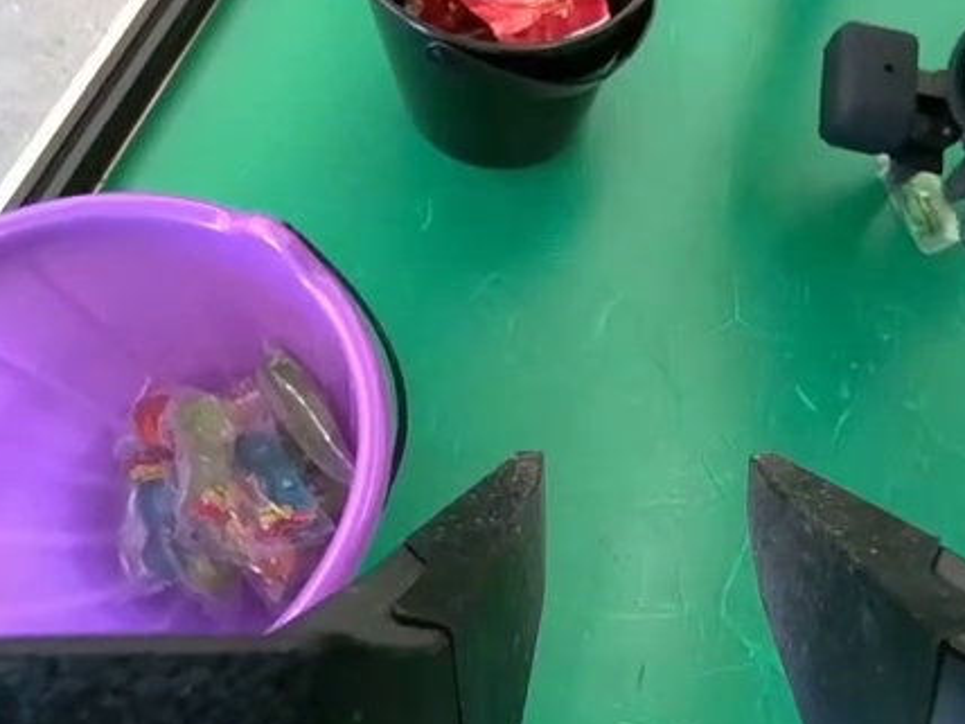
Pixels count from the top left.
For the purple cup seen at column 98, row 294 to get to the black cup seen at column 499, row 98, it must be dragged across the image to the right.
In image terms, the vertical direction the black cup seen at column 499, row 98 must move to reach the purple cup seen at column 98, row 294 is down.
